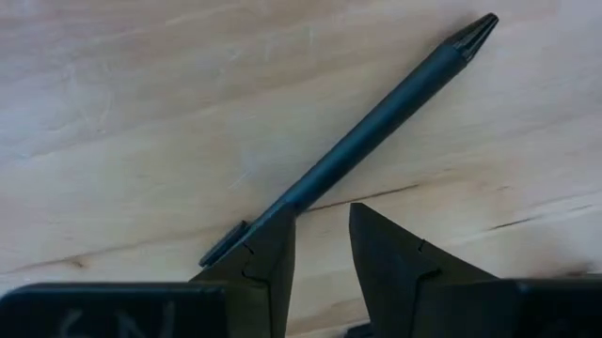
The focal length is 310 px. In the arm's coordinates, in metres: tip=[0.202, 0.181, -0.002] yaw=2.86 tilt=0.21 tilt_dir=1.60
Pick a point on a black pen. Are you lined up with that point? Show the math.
Black pen: pixel (348, 141)
Where the gripper would land: (324, 200)
Offset right in the picture ≈ 0.006 m
Offset up in the picture ≈ 0.027 m
Picture right, in the arm's axes = (cos(yaw), sin(yaw)) = (cos(2.86), sin(2.86)) = (-0.961, 0.278)
Picture up, in the arm's axes = (-sin(yaw), cos(yaw)) = (-0.278, -0.961)
Move = offset right · picture right + offset up · picture up = 0.006 · (-0.961, 0.278) + 0.027 · (-0.278, -0.961) = (-0.013, -0.024) m
Goal = tip + move = (0.202, 0.181) + (-0.013, -0.024) = (0.189, 0.157) m
Distance to move = √((-0.013)² + (-0.024)²) = 0.027 m
Lined up (within 0.02 m)? 0.027 ≥ 0.02, so no
